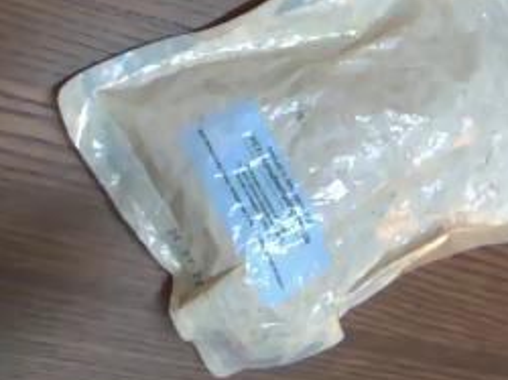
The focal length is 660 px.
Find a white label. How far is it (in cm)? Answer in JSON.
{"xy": [259, 200], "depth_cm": 25.4}
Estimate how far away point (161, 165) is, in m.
0.259
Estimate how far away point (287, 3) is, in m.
0.266
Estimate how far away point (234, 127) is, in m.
0.259
